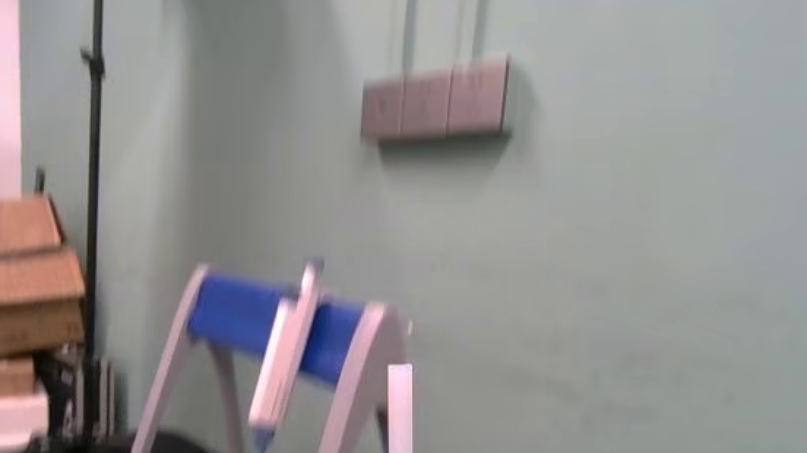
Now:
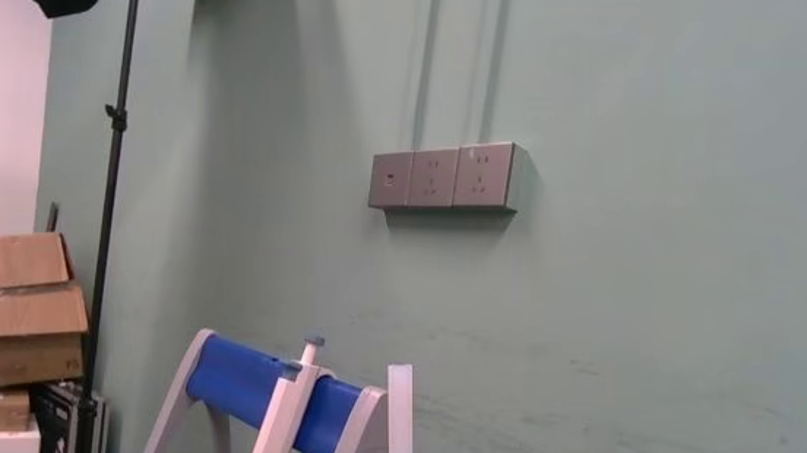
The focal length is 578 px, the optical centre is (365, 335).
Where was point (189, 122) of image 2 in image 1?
[170, 69]
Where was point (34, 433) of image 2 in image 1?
[41, 397]
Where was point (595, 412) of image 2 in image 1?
[600, 332]
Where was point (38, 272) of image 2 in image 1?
[30, 237]
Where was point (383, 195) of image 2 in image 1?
[376, 125]
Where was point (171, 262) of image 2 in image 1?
[163, 216]
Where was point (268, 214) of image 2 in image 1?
[258, 158]
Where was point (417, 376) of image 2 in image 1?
[419, 310]
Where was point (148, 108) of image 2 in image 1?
[127, 58]
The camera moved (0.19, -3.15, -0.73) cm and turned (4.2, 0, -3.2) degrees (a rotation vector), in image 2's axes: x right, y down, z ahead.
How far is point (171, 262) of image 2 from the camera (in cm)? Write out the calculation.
Same point in image 1: (163, 216)
Lens distortion: small
With the camera's turn undone = (163, 216) rotated by (-4.2, 0, 3.2) degrees = (171, 249)
Shift in y = 249 - 262 = -13 px
Pixels from centre = 249 - 335 = -86 px
Depth = (focal length * move down - pixels from centre * move ahead) / shift = (578 * (-3.15) - (-86) * (-0.73)) / (-13) = (-1820.7 - 62.78) / (-13) = -1883.48 / (-13) = 144.9 cm
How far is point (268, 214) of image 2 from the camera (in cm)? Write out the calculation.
Same point in image 1: (258, 158)
Lens distortion: small
With the camera's turn undone = (258, 158) rotated by (-4.2, 0, 3.2) degrees = (269, 198)
Shift in y = 198 - 214 = -16 px
Pixels from centre = 198 - 335 = -137 px
Depth = (focal length * move down - pixels from centre * move ahead) / shift = (578 * (-3.15) - (-137) * (-0.73)) / (-16) = (-1820.7 - 100.01) / (-16) = -1920.71 / (-16) = 120.0 cm
